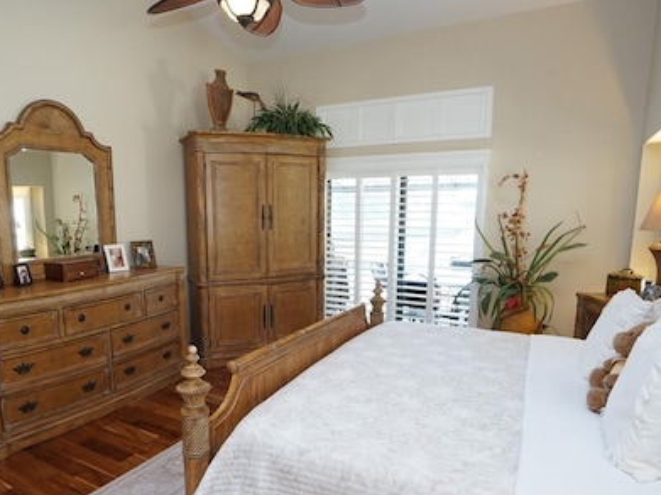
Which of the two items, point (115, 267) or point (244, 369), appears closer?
point (244, 369)

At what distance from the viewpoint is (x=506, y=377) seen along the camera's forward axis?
2207 millimetres

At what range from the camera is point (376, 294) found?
129 inches

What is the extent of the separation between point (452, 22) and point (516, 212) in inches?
66.0

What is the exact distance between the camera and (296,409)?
174cm

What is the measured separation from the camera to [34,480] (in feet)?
7.73

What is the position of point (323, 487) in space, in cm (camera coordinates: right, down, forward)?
(-2, 75, 143)

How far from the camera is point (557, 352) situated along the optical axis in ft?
8.56

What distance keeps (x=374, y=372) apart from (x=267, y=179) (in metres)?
2.53

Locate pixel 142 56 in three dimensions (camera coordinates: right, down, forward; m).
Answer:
(-1.58, -1.59, 4.05)

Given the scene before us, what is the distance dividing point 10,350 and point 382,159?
3.40 meters

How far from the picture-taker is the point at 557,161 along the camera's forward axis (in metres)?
4.07

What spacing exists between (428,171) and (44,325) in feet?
10.9

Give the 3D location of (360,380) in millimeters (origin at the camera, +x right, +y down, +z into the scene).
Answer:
(129, 593, 2085)

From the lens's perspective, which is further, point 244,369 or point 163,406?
point 163,406

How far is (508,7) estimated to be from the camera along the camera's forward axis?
409cm

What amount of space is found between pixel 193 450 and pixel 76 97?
117 inches

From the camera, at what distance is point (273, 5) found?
245 cm

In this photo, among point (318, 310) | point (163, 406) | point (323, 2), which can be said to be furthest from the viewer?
point (318, 310)

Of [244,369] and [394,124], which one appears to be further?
[394,124]

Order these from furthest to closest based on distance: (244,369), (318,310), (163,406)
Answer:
(318,310) → (163,406) → (244,369)

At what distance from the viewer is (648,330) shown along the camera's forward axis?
1.77 m

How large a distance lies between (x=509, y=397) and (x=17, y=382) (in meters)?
2.67
